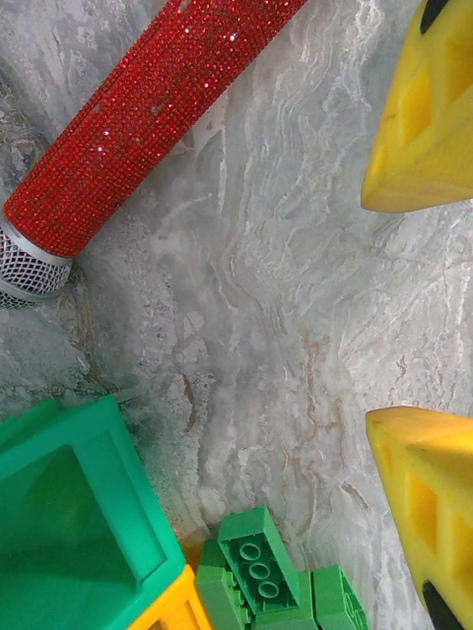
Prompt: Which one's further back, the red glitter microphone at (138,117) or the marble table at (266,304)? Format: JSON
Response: {"value": "marble table"}

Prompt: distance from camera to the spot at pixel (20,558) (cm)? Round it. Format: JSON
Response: {"value_cm": 28}

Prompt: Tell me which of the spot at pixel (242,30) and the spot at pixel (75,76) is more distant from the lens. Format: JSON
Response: {"value": "spot at pixel (75,76)"}

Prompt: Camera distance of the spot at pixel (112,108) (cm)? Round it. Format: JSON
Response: {"value_cm": 15}

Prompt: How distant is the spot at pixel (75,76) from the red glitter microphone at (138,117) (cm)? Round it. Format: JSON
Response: {"value_cm": 7}

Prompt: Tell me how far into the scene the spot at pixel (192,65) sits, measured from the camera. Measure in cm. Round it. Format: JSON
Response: {"value_cm": 15}

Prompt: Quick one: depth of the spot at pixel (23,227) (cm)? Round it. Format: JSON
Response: {"value_cm": 17}

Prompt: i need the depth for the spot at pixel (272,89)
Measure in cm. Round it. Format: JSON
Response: {"value_cm": 18}

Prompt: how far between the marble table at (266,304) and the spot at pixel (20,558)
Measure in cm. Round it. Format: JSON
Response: {"value_cm": 26}

